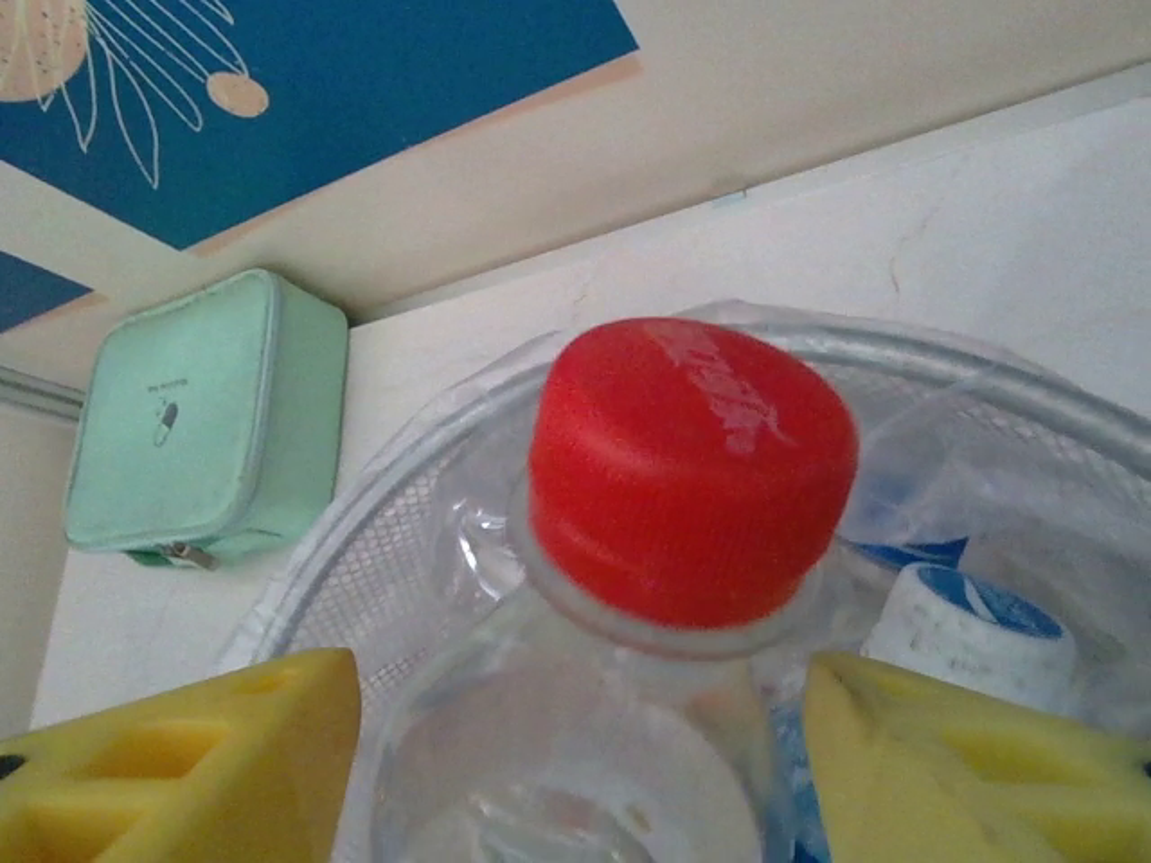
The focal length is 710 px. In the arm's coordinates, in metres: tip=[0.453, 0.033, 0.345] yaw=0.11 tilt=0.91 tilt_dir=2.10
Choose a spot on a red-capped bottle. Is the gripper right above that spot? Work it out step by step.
Red-capped bottle: at (637, 511)
Going straight down, the gripper lands at: (607, 683)
Offset right in the picture ≈ 0.015 m
Offset up in the picture ≈ 0.018 m
Picture right, in the arm's axes = (cos(yaw), sin(yaw)) = (cos(0.11), sin(0.11)) = (0.994, 0.110)
Picture up, in the arm's axes = (-sin(yaw), cos(yaw)) = (-0.110, 0.994)
Move = offset right × picture right + offset up × picture up = 0.015 × (0.994, 0.110) + 0.018 × (-0.110, 0.994) = (0.013, 0.020) m
New position = tip + move = (0.453, 0.033) + (0.013, 0.020) = (0.466, 0.053) m
Length of the move = √(0.013² + 0.020²) = 0.024 m
Lined up (within 0.02 m)? 0.024 ≥ 0.02, so no
